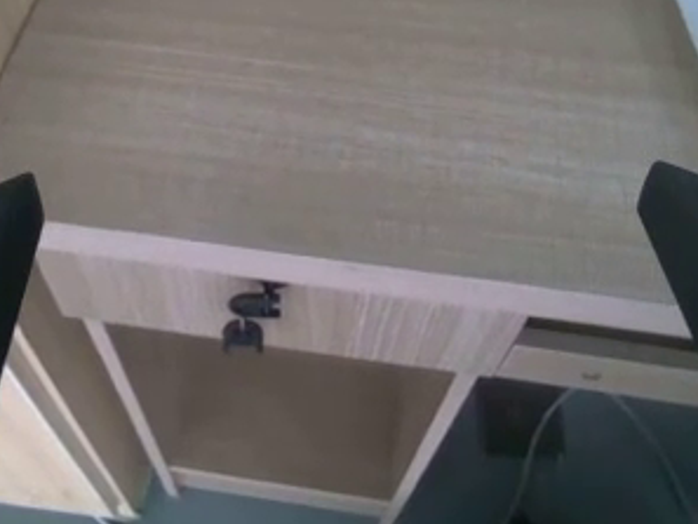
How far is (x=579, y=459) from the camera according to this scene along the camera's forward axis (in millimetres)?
1043

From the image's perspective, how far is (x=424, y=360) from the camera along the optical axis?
0.489m

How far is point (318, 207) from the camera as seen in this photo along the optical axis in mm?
385

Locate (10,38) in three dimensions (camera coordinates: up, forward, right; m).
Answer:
(0.126, 0.415, -0.191)

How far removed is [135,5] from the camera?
44.8 centimetres

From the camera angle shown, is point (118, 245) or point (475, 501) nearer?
point (118, 245)

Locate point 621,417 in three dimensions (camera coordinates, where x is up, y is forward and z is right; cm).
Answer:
(-20.6, 108.1, 35.9)

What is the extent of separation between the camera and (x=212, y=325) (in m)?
0.466

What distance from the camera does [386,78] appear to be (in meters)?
0.436

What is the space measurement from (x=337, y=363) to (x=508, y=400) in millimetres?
271

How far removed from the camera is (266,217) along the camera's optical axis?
14.91 inches

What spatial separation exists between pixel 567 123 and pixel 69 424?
0.472 m

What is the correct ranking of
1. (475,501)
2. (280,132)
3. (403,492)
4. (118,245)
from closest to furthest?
(118,245) < (280,132) < (403,492) < (475,501)

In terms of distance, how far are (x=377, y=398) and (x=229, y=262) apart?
1.969ft

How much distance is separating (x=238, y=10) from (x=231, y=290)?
0.170 m

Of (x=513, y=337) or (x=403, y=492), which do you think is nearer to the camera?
(x=513, y=337)

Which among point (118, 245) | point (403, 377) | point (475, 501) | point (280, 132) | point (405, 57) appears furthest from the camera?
point (475, 501)

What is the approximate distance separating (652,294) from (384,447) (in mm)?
582

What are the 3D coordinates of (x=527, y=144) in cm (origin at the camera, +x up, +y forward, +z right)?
(6.2, 42.0, 9.4)

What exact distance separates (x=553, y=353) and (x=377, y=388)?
1.607ft

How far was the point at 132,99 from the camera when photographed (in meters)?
0.410

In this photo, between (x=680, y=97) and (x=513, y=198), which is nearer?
(x=513, y=198)

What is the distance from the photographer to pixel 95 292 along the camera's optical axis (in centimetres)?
45.3
